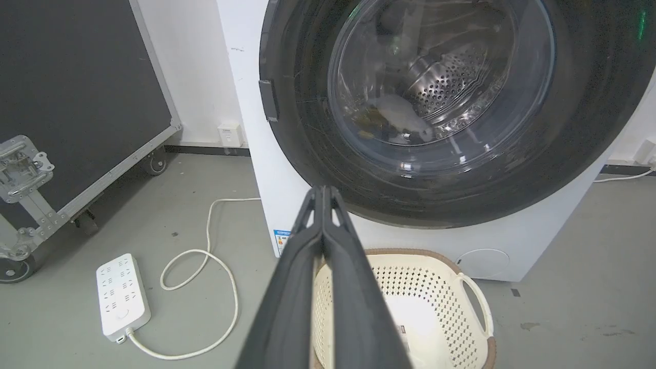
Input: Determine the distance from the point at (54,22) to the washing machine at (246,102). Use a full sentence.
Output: Measured in 3D, the distance from the point at (54,22) to the washing machine at (246,102) is 68.1 centimeters.
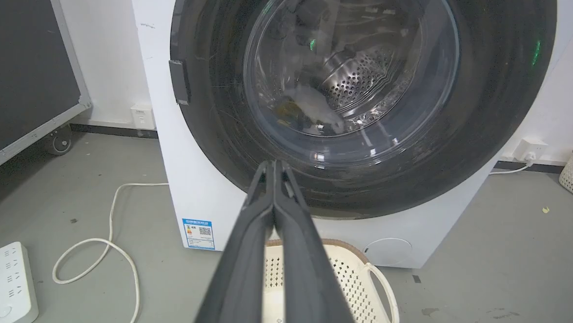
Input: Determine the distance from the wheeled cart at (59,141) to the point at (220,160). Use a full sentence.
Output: Measured in 3D, the distance from the wheeled cart at (59,141) to the point at (220,160) is 95.4 centimeters.
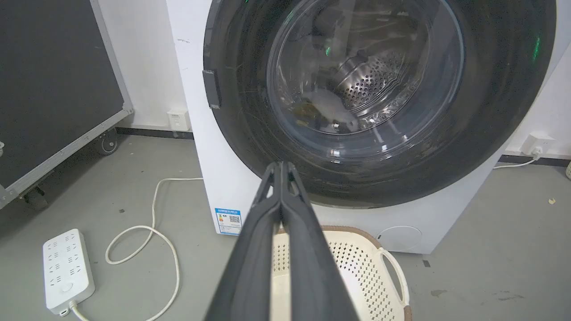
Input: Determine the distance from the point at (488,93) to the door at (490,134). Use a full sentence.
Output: Measured in 3D, the distance from the point at (488,93) to the door at (490,134) is 6.6 centimeters.
